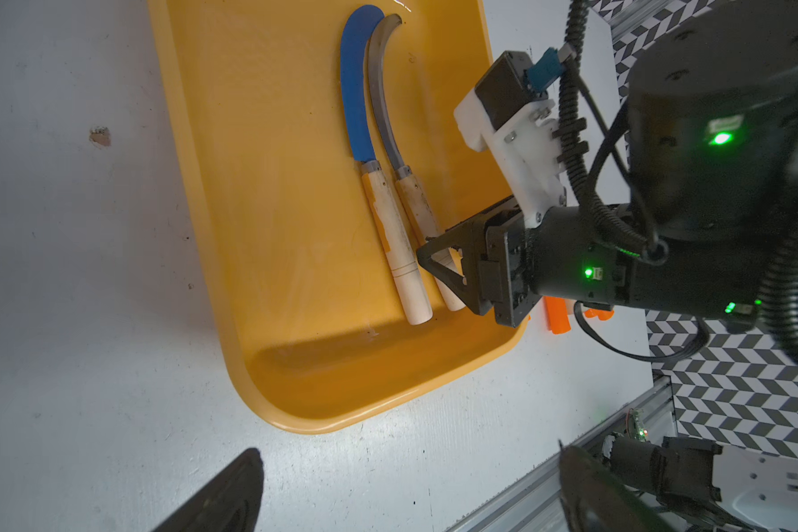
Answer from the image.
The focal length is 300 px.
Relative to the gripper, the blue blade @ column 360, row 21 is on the left.
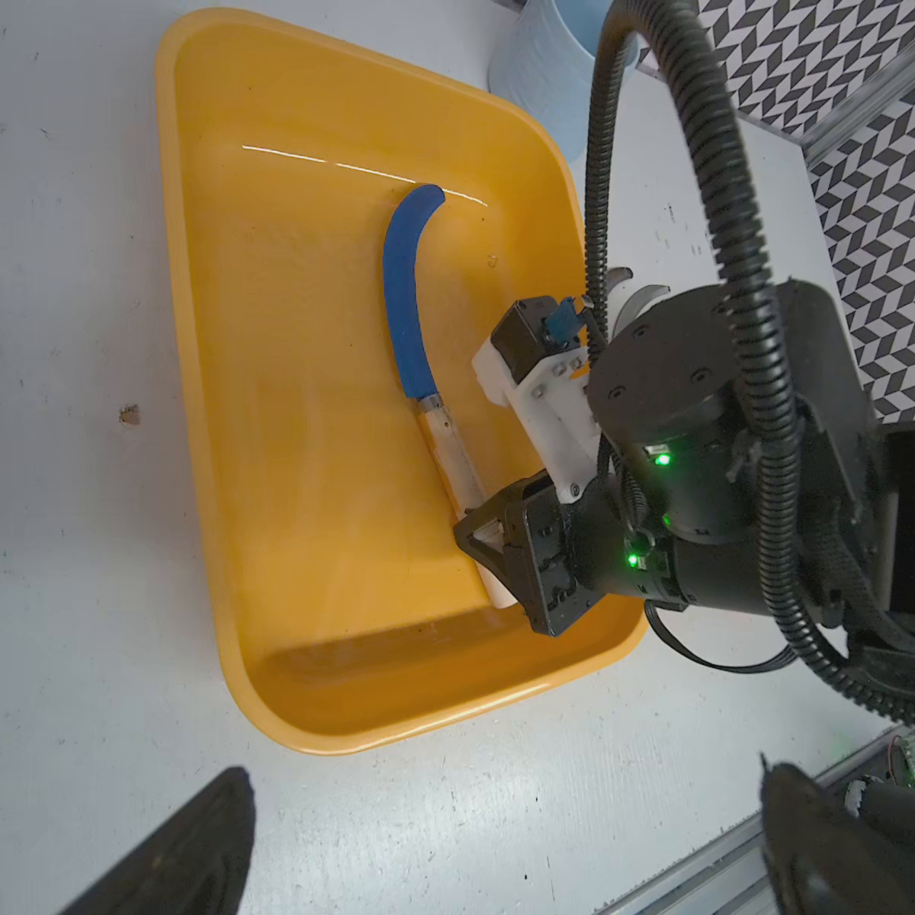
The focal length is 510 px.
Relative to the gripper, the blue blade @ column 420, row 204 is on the left.
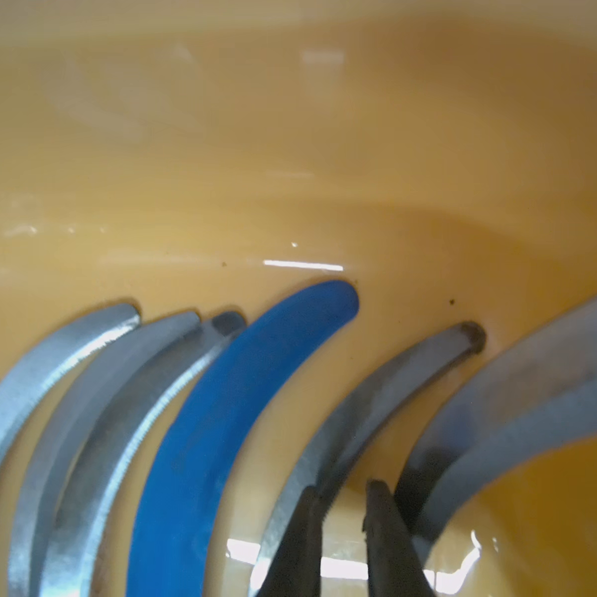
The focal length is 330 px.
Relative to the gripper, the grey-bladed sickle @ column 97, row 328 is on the left.
